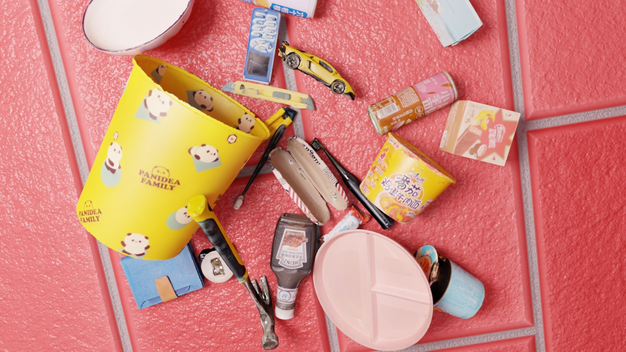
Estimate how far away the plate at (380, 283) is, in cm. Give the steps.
Opposite edges: (374, 231), (374, 349)
Actual size across the line of sight ≈ 20.8 cm
Size in pixels = 349 - 231 = 118 px
Focal length ≈ 450 px
Distance from the camera = focal length · actual size / size in pixels = 450 · 20.8 / 118 = 79.3 cm
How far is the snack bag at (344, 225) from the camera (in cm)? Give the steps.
Opposite edges: (358, 207), (321, 245)
Actual size across the line of sight ≈ 9.7 cm
Size in pixels = √((358 - 321)² + (245 - 207)²) = 53 px
Distance from the camera = focal length · actual size / size in pixels = 450 · 9.7 / 53 = 82.4 cm
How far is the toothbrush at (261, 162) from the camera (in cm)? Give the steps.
Opposite edges: (284, 124), (234, 208)
Actual size across the line of sight ≈ 17.6 cm
Size in pixels = √((284 - 234)² + (208 - 124)²) = 98 px
Distance from the camera = focal length · actual size / size in pixels = 450 · 17.6 / 98 = 80.8 cm
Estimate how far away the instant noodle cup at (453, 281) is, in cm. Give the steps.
Opposite edges: (415, 254), (482, 303)
Actual size across the line of sight ≈ 15.1 cm
Size in pixels = √((482 - 415)² + (303 - 254)²) = 83 px
Distance from the camera = focal length · actual size / size in pixels = 450 · 15.1 / 83 = 81.9 cm
